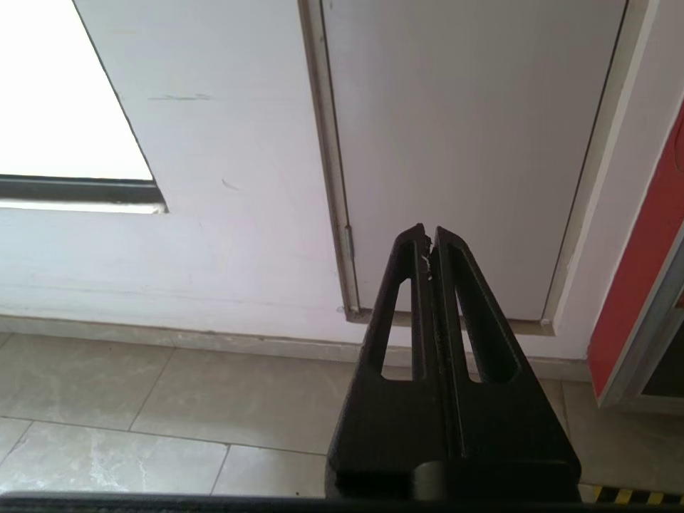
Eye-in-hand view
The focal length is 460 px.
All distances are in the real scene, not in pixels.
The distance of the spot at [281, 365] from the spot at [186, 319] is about 0.32 m.
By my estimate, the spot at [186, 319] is 1.45 m from the camera.
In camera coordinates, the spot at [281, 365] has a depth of 1.41 m.
